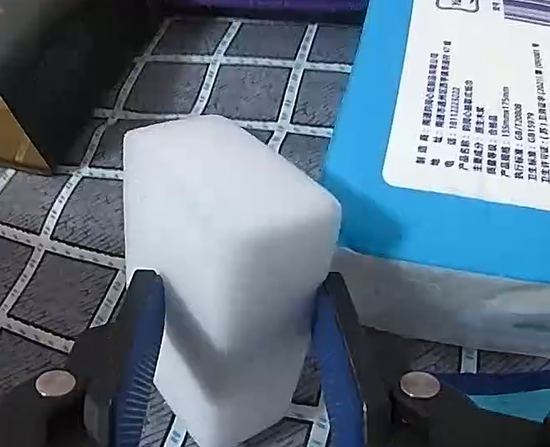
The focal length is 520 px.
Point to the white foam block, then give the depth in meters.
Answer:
[228, 239], 0.098 meters

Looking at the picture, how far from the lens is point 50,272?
0.195 meters

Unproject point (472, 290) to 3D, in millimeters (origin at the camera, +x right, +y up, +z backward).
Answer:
(49, -18, -123)

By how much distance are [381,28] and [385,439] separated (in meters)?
0.135

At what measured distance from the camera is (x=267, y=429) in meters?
0.152

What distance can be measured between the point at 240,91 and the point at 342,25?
2.67 inches

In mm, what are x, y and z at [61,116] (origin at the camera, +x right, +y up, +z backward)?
(-97, 47, -217)

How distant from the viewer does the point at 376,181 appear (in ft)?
0.435

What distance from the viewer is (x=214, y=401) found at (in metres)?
0.126

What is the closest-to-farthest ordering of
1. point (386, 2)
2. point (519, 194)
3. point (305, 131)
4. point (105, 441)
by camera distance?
1. point (105, 441)
2. point (519, 194)
3. point (386, 2)
4. point (305, 131)

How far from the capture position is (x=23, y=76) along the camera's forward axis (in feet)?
0.617

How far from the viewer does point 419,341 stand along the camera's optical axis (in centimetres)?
16.3

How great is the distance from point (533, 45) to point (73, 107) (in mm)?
195

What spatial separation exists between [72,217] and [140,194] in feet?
0.339

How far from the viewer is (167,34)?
10.54 inches

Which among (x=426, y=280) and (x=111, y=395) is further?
(x=426, y=280)

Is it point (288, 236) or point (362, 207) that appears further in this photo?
point (362, 207)

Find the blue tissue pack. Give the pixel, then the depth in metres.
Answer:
(480, 121), 0.136 metres

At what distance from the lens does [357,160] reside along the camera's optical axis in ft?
0.451
